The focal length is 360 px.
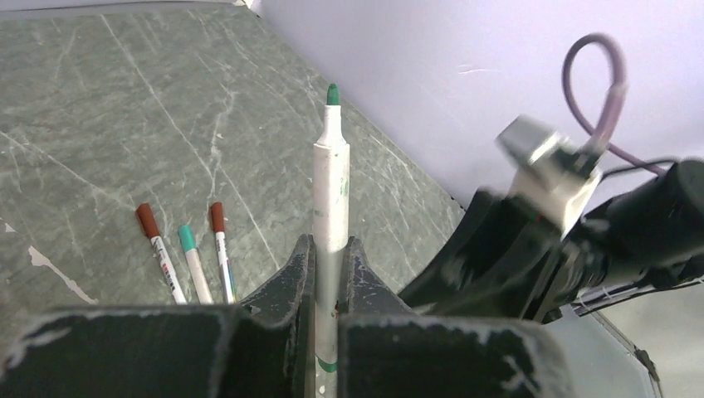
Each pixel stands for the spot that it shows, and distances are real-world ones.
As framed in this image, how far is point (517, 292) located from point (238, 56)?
2.010 feet

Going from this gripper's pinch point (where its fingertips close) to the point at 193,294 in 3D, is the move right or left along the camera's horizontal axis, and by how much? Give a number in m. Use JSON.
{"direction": "left", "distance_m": 0.156}

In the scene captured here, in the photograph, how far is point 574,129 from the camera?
26.44 inches

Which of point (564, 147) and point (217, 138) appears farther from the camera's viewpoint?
point (217, 138)

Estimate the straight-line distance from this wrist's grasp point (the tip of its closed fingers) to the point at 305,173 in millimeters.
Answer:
429

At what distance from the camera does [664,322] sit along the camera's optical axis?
93.2cm

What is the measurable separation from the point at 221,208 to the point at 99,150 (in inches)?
5.78

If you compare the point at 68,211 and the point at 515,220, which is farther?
the point at 68,211

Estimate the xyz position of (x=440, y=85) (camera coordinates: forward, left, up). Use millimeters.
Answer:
(740, -185, 239)

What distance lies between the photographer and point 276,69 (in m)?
0.695

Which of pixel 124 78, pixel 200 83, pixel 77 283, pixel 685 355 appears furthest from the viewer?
pixel 685 355

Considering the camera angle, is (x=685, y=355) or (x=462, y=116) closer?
(x=462, y=116)

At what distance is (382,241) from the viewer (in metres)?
0.577

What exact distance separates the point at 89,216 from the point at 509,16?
702 mm

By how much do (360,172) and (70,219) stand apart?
42.9cm

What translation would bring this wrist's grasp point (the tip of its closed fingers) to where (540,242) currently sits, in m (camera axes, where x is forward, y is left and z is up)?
(0.081, -0.128, -0.009)

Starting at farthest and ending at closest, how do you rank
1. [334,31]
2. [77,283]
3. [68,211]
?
[334,31] > [68,211] > [77,283]

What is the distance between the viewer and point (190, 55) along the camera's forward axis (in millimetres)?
578

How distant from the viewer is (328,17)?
773mm

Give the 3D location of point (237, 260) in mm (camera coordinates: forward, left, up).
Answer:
(417, 132, -69)

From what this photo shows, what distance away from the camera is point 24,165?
348mm

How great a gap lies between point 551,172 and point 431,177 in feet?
1.823

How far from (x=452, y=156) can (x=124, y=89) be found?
621mm

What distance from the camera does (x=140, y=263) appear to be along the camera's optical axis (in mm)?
356

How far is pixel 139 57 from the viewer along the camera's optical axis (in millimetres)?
514

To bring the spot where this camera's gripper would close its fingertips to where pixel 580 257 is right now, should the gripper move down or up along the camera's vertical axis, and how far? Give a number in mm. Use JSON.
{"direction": "down", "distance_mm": 23}

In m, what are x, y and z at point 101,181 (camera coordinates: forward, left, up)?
(0.381, 0.268, 0.021)
